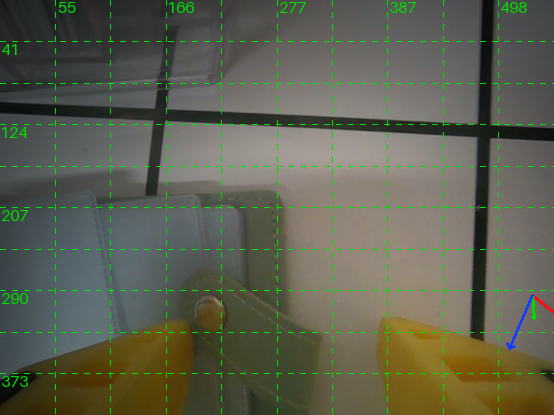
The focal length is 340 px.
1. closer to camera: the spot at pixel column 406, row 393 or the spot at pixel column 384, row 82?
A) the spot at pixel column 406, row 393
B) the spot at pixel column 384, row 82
A) the spot at pixel column 406, row 393
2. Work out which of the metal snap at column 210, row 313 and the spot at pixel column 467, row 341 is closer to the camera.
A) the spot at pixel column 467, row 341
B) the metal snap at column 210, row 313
A) the spot at pixel column 467, row 341
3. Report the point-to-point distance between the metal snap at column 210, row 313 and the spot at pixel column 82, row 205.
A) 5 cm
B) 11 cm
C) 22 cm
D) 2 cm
A) 5 cm
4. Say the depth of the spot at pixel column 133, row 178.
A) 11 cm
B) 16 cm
A) 11 cm
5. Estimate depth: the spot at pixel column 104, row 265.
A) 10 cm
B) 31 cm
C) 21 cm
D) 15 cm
A) 10 cm
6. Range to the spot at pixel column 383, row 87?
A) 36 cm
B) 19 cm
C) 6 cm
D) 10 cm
D) 10 cm
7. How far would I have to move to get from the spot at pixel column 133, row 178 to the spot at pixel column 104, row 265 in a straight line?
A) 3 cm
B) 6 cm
A) 3 cm
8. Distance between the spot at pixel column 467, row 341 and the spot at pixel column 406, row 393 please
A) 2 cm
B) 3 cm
A) 2 cm
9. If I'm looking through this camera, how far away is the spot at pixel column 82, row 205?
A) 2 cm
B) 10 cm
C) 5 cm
B) 10 cm
